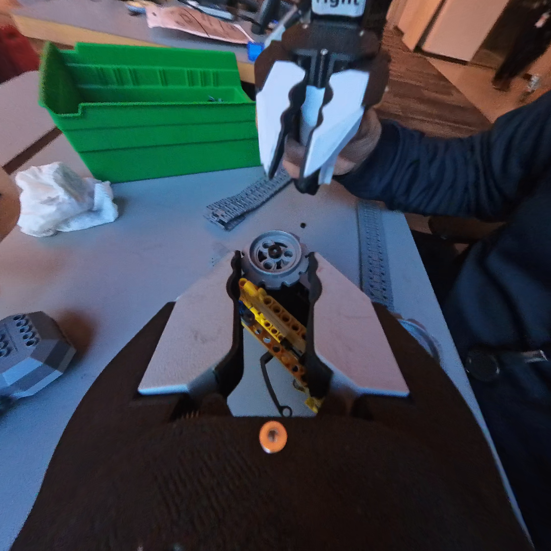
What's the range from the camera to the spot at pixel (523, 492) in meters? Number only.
0.227
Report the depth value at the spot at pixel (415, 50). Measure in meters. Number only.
4.503
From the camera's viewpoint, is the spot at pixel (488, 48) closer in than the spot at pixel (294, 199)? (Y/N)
N
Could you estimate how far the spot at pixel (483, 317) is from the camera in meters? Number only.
0.271
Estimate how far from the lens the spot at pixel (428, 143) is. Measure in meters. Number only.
0.306
